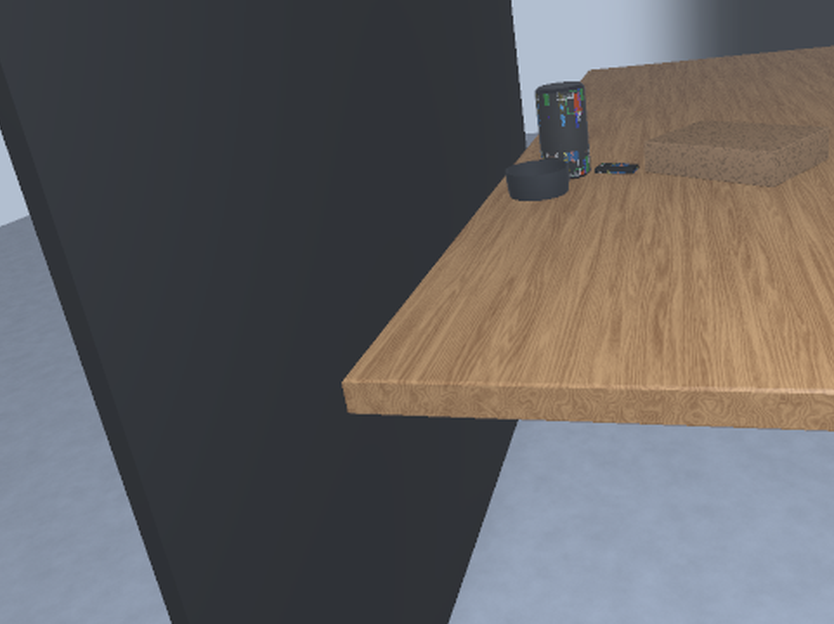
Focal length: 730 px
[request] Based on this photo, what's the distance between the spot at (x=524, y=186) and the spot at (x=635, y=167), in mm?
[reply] 170 millimetres
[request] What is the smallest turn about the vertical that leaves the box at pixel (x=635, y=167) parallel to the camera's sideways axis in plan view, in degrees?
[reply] 33 deg
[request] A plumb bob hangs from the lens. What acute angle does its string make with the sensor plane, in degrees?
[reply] 24 deg
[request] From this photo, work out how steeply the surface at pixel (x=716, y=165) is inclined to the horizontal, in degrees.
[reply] 90 deg
